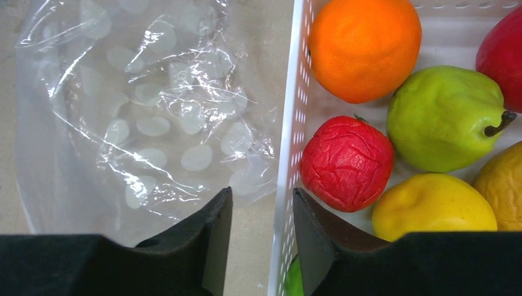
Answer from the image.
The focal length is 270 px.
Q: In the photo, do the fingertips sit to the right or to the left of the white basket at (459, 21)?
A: Left.
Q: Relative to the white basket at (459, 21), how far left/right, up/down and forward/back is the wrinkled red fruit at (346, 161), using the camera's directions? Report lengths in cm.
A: Left 9.9 centimeters / down 10.9 centimeters / back 3.4 centimeters.
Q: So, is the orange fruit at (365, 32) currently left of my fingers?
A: No.
